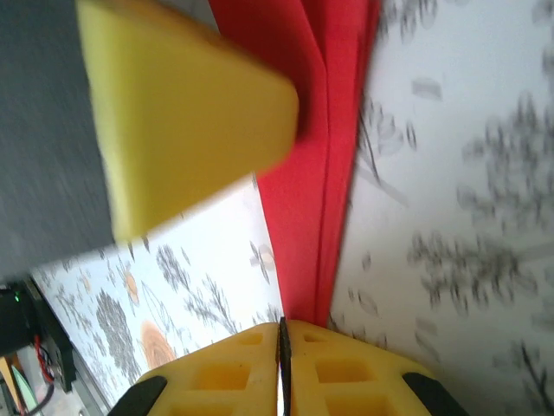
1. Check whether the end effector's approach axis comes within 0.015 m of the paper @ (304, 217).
nope
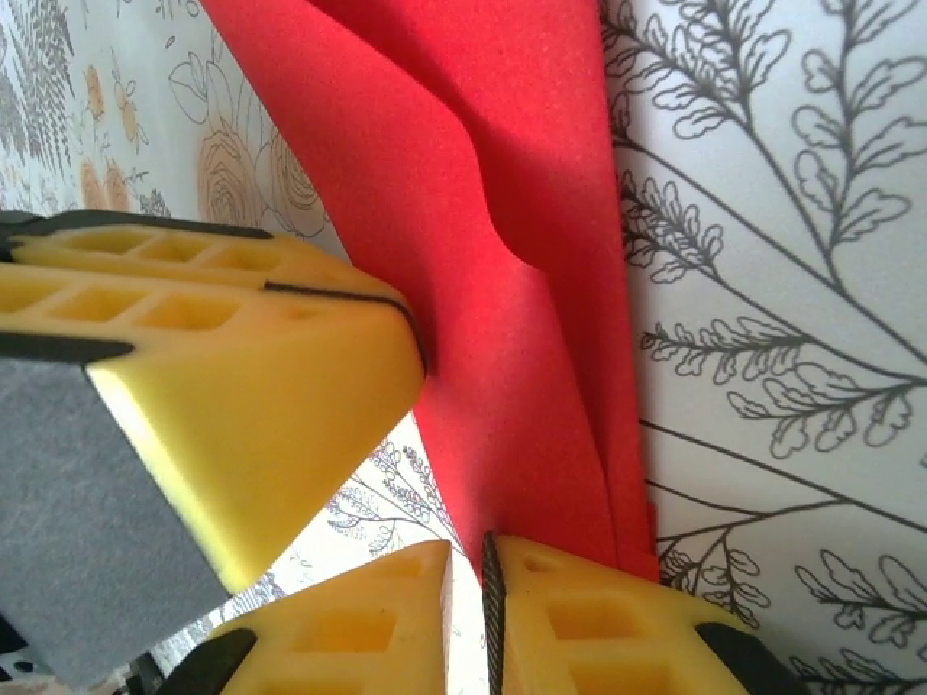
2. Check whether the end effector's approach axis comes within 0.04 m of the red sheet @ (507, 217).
nope
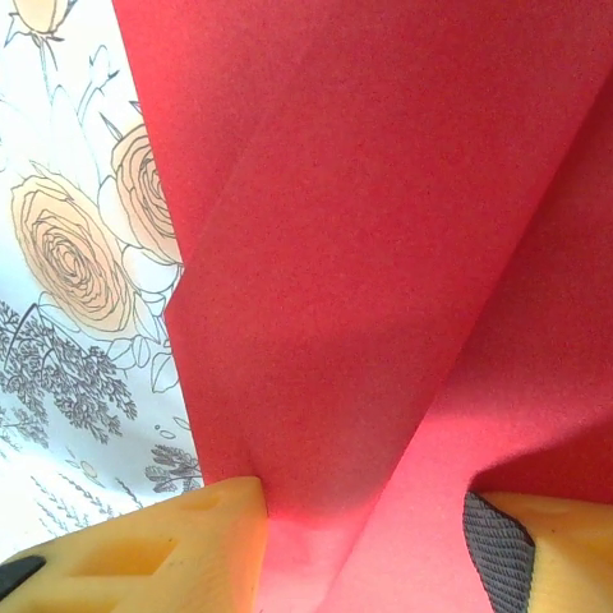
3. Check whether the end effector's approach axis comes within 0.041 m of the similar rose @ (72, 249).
nope
